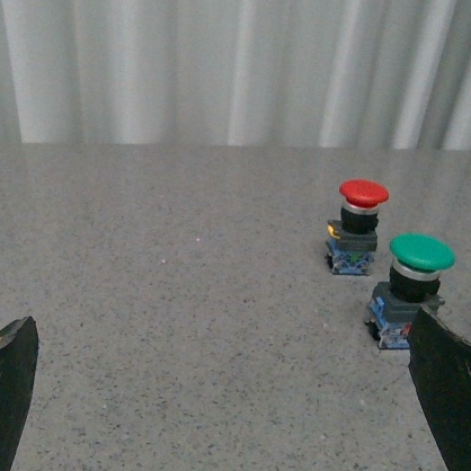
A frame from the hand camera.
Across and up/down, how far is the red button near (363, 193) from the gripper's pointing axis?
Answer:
141 millimeters to the right, then 80 millimeters down
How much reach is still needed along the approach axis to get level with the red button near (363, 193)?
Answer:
around 245 millimeters
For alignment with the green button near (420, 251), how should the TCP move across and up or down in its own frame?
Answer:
148 millimeters to the right, then 83 millimeters down
